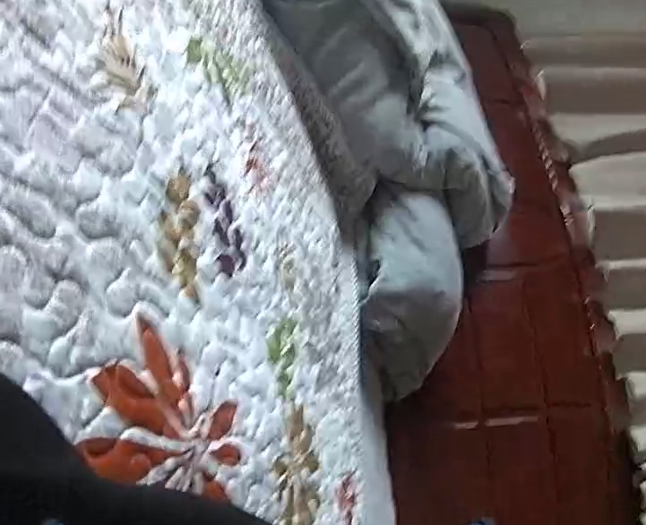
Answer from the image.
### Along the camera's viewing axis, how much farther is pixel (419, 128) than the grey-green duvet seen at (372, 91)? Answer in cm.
12.8 centimeters.

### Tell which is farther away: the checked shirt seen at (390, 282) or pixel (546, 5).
I don't see the checked shirt anywhere in the frame.

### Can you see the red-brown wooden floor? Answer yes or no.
Yes.

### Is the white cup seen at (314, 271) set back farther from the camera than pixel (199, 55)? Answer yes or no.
I can't see the white cup here.

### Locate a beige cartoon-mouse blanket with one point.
I can't answer that: there isn't a beige cartoon-mouse blanket in the photo.

